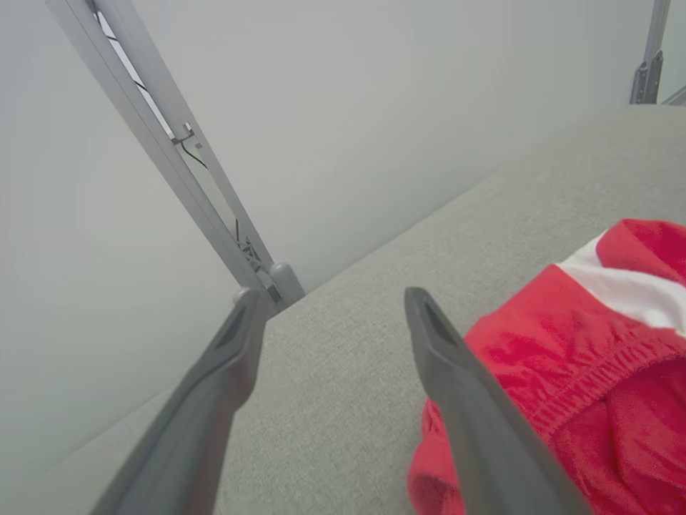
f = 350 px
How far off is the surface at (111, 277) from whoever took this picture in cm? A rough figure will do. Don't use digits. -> Forty-nine centimetres
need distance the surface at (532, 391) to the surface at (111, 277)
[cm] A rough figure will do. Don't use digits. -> Fifty-three centimetres
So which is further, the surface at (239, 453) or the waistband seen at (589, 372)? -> The surface at (239, 453)
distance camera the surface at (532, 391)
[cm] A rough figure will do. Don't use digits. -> Sixteen centimetres
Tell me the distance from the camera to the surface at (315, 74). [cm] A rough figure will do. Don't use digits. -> Fifty centimetres
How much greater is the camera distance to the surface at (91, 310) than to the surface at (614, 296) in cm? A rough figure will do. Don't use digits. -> Thirty-one centimetres
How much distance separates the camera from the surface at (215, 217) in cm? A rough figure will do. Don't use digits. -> Fifty-three centimetres
